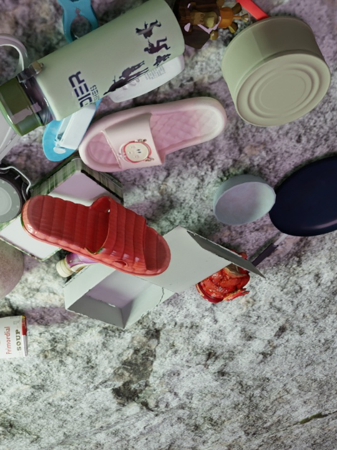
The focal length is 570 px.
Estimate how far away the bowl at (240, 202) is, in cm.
97.6
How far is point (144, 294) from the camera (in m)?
1.017
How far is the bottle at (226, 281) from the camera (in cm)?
111.0
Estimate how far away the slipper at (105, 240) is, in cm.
87.5
